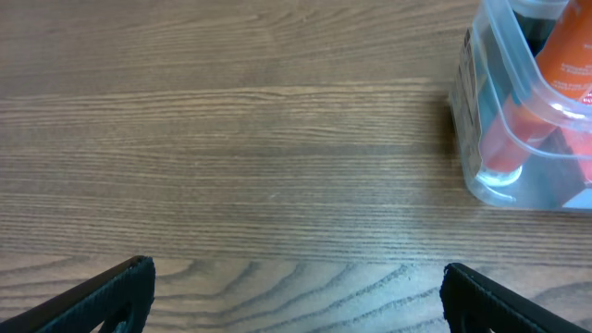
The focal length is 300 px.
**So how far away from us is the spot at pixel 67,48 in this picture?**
347 mm.

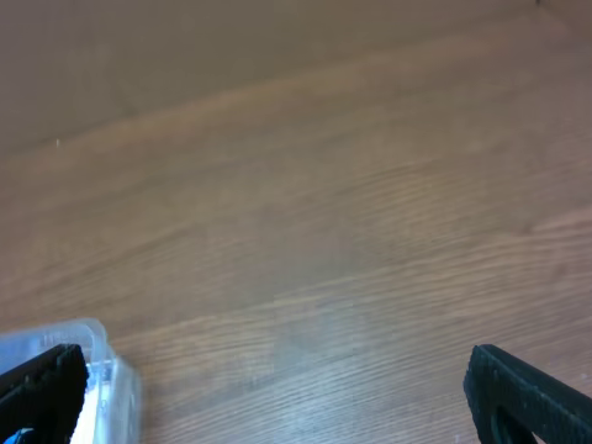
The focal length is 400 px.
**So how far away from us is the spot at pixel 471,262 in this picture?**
403 mm.

